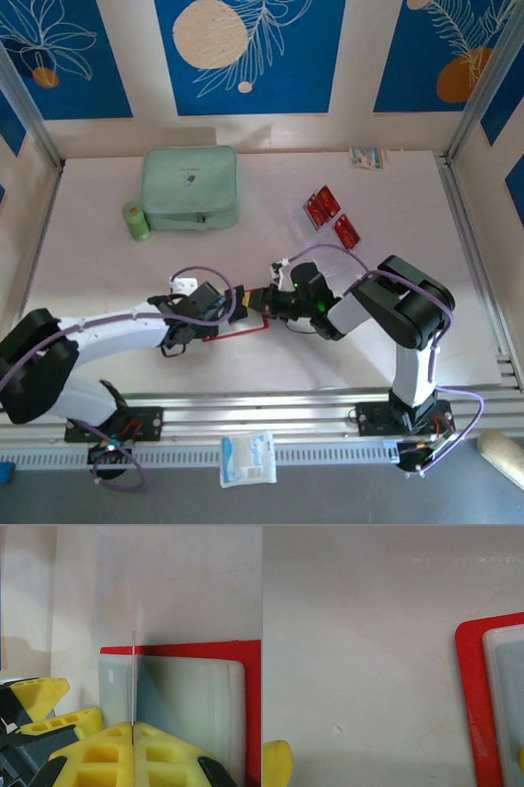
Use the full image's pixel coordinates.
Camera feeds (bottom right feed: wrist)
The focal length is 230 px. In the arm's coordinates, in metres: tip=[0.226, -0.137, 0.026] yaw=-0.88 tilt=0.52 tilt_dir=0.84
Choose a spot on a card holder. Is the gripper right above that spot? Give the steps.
Card holder: pixel (475, 701)
Going straight down, the gripper lands at: (408, 741)
Gap right in the image: about 0.031 m
Gap up in the image: about 0.019 m
Image right, in the arm's axes = (cos(yaw), sin(yaw)) = (cos(-0.88), sin(-0.88)) = (0.637, -0.771)
Image up, in the arm's axes = (-sin(yaw), cos(yaw)) = (0.771, 0.637)
Move = gap right * image right + gap up * image up = 0.031 * (0.637, -0.771) + 0.019 * (0.771, 0.637) = (0.034, -0.012) m
New position = tip + move = (0.226, -0.137) + (0.034, -0.012) = (0.260, -0.149) m
Distance to move = sqrt(0.034^2 + (-0.012)^2) = 0.036 m
Lined up (within 0.02 m)? 0.036 >= 0.02, so no
